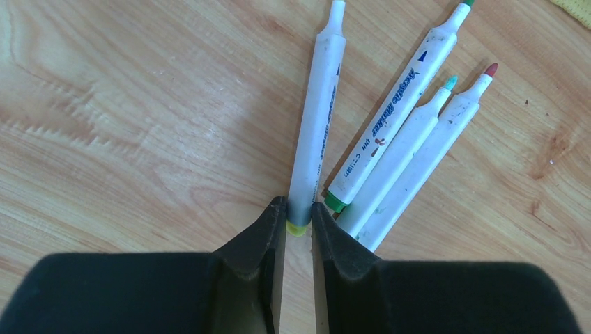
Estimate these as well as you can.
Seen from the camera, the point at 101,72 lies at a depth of 13 centimeters.
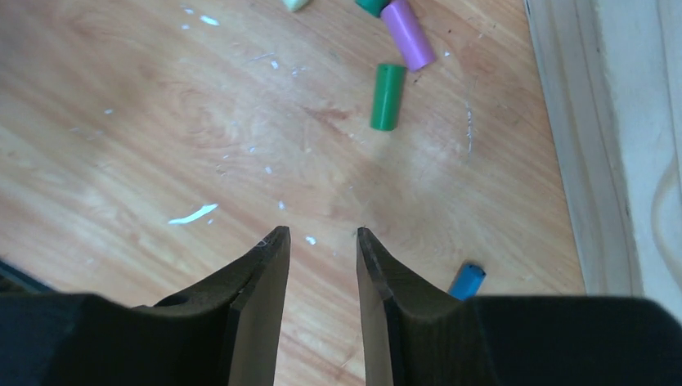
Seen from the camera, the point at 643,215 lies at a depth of 12 centimeters.
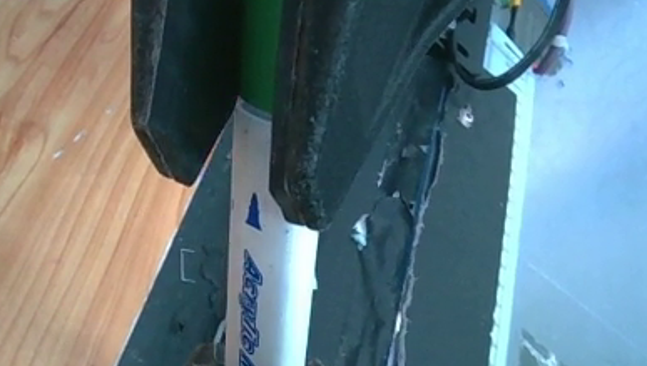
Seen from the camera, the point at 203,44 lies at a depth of 8 centimeters.
